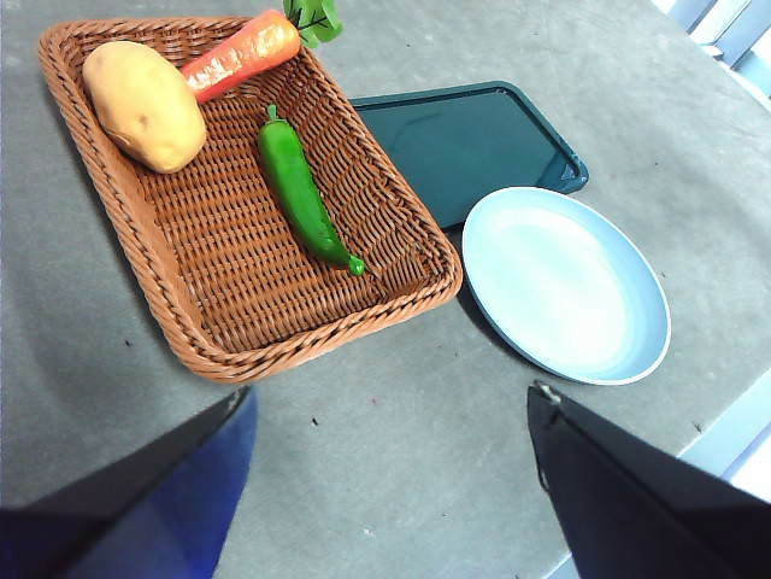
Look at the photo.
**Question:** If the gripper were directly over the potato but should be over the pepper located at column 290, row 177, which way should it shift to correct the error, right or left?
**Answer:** right

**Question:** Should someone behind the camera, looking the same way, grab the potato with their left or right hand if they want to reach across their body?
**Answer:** right

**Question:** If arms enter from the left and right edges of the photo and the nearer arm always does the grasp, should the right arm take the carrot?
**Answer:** no

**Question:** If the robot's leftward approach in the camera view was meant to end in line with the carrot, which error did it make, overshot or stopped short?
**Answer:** stopped short

